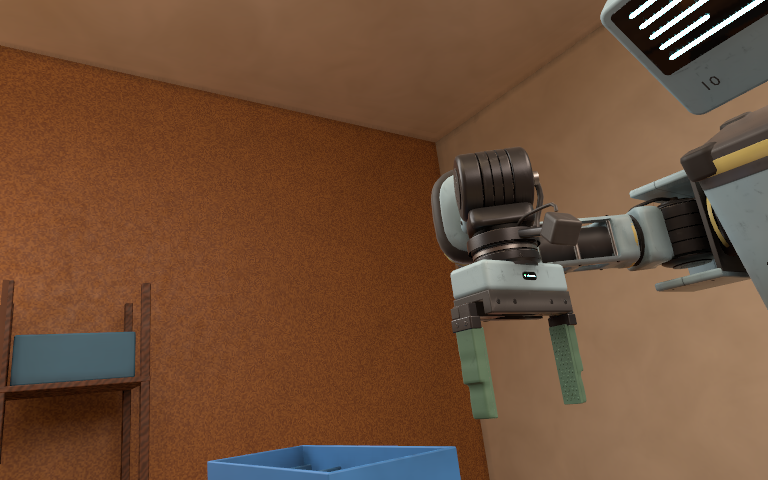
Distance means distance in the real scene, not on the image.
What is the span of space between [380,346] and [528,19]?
229.7cm

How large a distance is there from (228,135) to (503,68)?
1923 millimetres

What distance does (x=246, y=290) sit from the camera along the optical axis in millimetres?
3197

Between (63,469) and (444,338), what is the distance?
98.21 inches

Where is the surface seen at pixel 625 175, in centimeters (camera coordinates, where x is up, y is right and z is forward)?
(38.0, 142.4, 308.4)

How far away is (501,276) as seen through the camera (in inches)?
18.20

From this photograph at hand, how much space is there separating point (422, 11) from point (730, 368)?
2466mm

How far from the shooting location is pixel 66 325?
2616 mm

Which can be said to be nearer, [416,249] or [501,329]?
[501,329]

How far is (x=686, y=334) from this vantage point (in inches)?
107.97

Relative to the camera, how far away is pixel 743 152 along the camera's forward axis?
68.1 cm

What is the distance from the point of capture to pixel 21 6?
8.534ft

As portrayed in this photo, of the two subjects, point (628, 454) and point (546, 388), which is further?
point (546, 388)

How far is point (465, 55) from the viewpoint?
341.7 cm

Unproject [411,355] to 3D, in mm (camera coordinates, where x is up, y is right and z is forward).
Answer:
(-826, 197, 3738)

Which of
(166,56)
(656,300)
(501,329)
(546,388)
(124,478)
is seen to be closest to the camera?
(124,478)

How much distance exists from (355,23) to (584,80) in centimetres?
151.1

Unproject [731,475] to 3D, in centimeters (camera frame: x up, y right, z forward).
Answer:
(-113.9, 168.1, 252.9)

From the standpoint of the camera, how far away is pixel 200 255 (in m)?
3.103

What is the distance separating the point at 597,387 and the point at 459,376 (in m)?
1.071

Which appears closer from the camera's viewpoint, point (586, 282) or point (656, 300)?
point (656, 300)

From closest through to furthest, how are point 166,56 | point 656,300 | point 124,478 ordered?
point 124,478
point 656,300
point 166,56

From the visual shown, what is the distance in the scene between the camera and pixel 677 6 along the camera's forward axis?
0.687m
